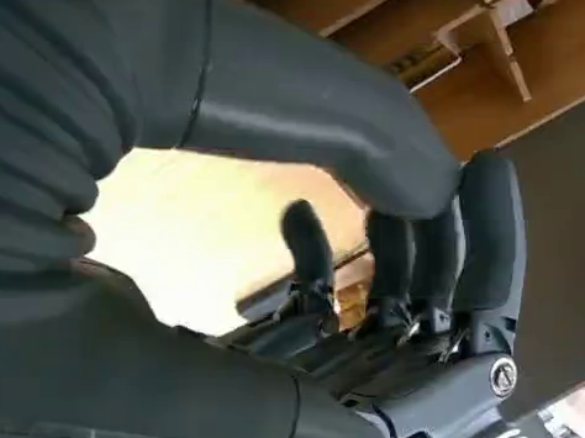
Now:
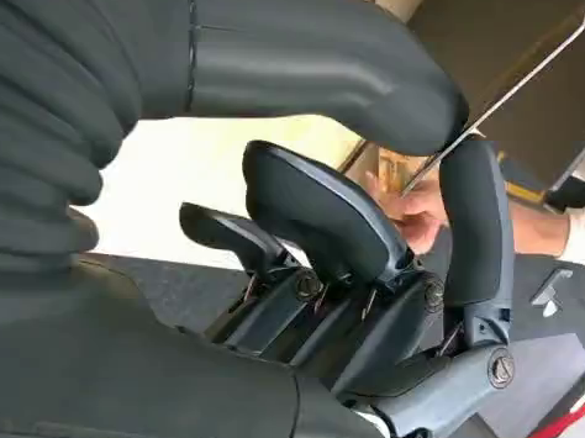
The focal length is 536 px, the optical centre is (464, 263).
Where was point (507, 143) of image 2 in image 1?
hidden
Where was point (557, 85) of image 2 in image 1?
[547, 327]
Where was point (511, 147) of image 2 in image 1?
hidden
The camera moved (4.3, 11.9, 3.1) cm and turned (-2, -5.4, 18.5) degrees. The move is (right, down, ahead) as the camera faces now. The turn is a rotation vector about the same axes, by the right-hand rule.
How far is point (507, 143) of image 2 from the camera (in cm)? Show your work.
Same point in image 1: hidden, so can't triangulate
Estimated depth: about 35.0 cm
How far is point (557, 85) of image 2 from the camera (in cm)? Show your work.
Same point in image 1: (547, 327)
Lens distortion: small
Corrected for the turn = (547, 327) rotated by (2, 5.4, -18.5) degrees = (612, 271)
Shift in y = 271 - 85 = 186 px
Pixels from centre = 271 - 263 = 8 px
Depth = (focal length * move down - pixels from centre * move ahead) / shift = (536 * 11.9 - 8 * 3.1) / 186 = (6378.4 - 24.8) / 186 = 6353.6 / 186 = 34.2 cm
